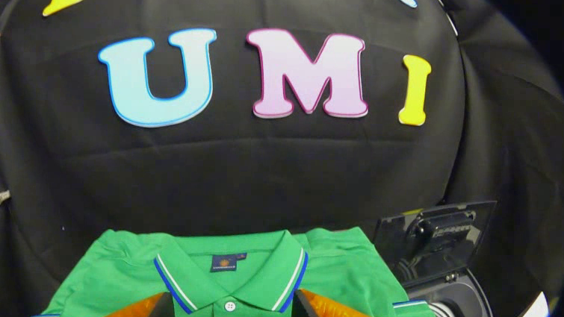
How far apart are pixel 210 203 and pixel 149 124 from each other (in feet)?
1.101

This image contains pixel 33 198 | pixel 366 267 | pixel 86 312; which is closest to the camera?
pixel 86 312

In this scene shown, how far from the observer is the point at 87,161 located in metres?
0.537

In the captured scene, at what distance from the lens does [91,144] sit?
1.736 feet

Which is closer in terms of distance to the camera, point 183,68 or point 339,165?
point 183,68

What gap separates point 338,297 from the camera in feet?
0.558

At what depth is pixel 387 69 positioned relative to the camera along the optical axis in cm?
72.4

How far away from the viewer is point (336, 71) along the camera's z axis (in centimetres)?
68.9

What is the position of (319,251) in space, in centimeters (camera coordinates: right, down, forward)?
(4.3, 11.0, 23.4)

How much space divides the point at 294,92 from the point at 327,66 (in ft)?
0.482

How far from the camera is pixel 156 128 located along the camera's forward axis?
0.594m

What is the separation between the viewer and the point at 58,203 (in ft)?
1.736

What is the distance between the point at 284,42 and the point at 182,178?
556 millimetres

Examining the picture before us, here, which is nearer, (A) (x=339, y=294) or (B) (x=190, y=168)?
(A) (x=339, y=294)

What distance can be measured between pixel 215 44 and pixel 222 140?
324 millimetres

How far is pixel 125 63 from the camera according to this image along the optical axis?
0.498 metres

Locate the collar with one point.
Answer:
(228, 263)

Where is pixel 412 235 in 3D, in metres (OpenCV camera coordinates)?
(0.232, 0.135, 0.347)
